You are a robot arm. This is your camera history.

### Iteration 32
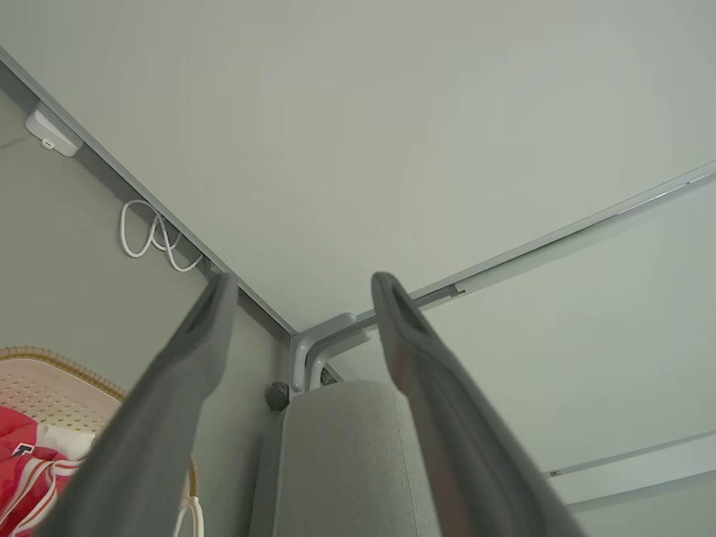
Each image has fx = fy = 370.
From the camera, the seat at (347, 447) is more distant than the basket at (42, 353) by 27.0 cm.

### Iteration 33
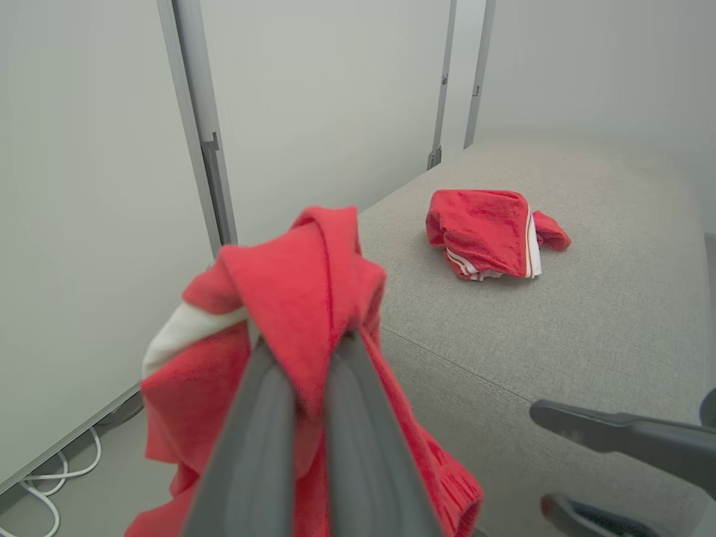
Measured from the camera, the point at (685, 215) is 70.5 cm away.
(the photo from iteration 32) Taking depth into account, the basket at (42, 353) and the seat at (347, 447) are 45.3 cm apart.
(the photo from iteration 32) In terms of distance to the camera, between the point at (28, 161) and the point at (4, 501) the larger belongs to the point at (28, 161).
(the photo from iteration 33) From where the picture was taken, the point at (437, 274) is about 51.7 cm away.
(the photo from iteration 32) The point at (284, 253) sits 80.5 cm from the camera.
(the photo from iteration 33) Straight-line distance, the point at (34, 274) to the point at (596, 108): 154.4 cm.
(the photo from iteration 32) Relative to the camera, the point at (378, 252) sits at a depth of 81.8 cm.
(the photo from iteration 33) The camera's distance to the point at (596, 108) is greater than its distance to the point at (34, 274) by 74.9 cm.
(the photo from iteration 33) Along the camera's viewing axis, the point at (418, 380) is 43.9 cm out.
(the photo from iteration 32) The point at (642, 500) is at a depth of 125.9 cm.
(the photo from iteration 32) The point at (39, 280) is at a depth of 49.7 cm.
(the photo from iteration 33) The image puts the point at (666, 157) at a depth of 106.3 cm.
